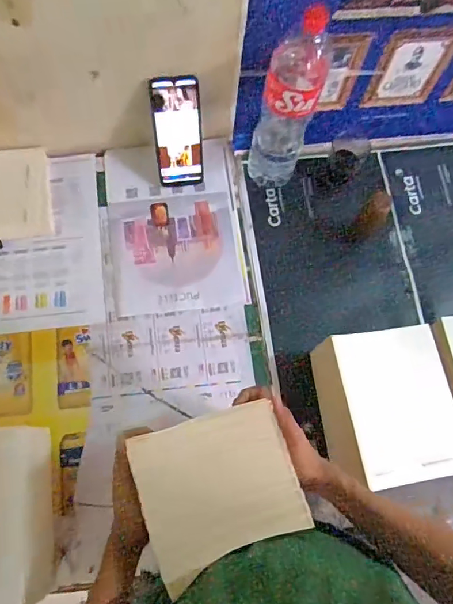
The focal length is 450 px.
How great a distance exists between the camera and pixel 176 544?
0.428m

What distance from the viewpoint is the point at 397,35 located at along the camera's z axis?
74.4 cm

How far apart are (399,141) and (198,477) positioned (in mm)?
810

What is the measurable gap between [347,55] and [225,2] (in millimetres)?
232

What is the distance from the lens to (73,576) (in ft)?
1.974

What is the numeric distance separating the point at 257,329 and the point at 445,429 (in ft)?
1.055

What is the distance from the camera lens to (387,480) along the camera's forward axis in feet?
1.995

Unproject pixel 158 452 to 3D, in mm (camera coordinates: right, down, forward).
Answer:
(-72, 157, 453)

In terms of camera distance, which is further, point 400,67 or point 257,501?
point 400,67

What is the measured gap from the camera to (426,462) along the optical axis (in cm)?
63.0

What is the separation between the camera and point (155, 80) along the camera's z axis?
2.405 feet

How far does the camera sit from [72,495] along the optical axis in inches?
25.20

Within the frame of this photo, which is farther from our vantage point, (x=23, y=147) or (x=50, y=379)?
(x=23, y=147)

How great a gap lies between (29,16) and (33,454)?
0.588 m

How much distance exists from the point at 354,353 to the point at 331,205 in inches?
13.62

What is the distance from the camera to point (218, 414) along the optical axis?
0.476 m

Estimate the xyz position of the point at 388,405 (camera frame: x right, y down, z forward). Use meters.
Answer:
(0.242, 0.156, 0.668)

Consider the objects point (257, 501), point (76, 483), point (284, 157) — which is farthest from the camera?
point (284, 157)

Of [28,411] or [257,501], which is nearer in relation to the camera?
[257,501]

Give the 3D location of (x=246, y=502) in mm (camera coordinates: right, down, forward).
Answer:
(21, 210, 453)

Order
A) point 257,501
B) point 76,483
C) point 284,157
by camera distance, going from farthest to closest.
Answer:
point 284,157 > point 76,483 > point 257,501

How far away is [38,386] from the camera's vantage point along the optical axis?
699 mm

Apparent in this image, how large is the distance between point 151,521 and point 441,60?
846 mm
